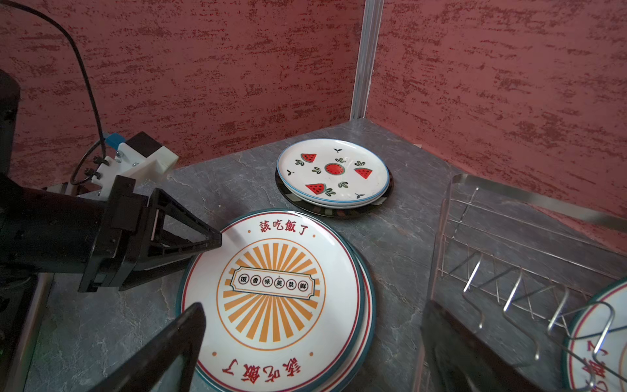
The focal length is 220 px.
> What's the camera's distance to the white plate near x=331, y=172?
420 millimeters
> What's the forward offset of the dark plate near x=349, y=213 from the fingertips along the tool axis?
236 millimeters
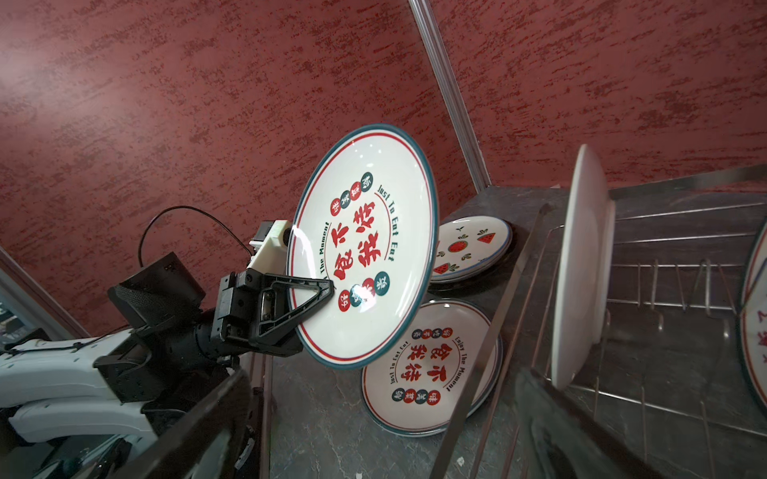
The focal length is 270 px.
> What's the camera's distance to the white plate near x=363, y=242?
246 millimeters
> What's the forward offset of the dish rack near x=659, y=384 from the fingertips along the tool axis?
92 millimeters
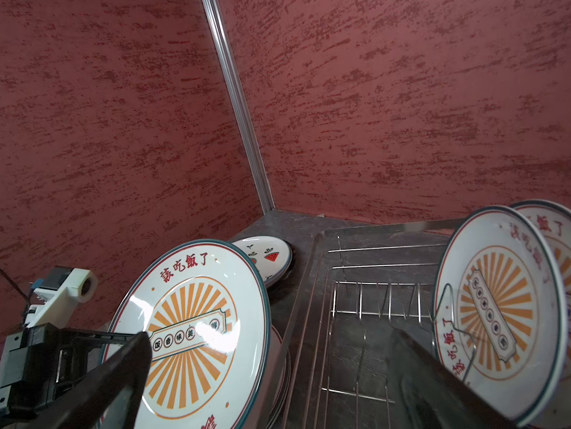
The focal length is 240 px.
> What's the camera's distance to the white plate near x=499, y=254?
229 millimeters
